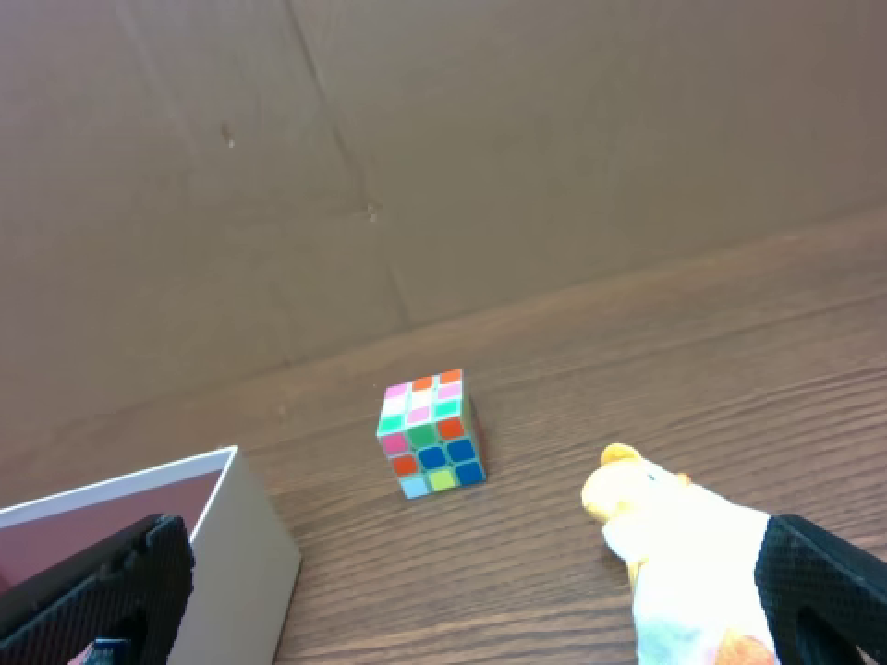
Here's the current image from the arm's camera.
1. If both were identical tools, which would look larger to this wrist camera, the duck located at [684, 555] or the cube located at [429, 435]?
The duck.
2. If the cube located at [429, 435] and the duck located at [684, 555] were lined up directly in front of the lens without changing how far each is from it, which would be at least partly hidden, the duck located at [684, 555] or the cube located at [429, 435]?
The cube.
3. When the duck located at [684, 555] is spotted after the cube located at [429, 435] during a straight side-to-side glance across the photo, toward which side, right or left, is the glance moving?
Right.
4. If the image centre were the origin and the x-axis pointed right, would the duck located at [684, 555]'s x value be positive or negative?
Positive.
